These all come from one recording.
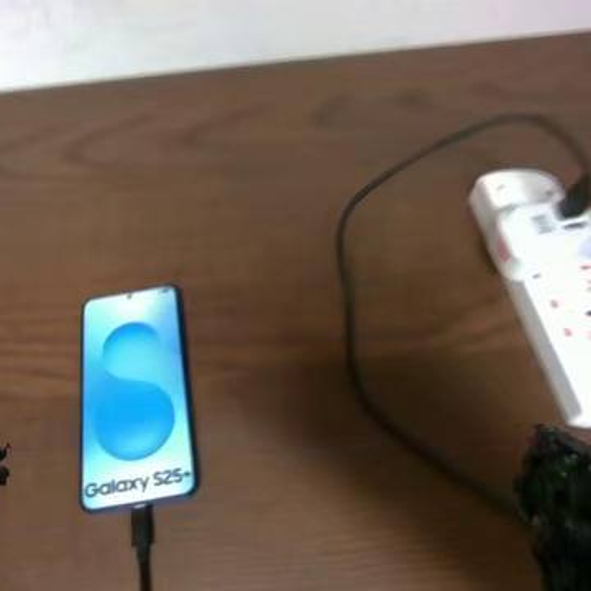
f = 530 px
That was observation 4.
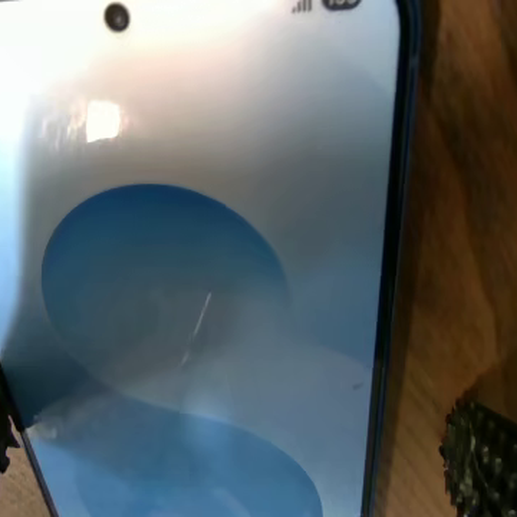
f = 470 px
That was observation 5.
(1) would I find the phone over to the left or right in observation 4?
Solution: left
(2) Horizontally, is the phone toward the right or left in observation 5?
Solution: left
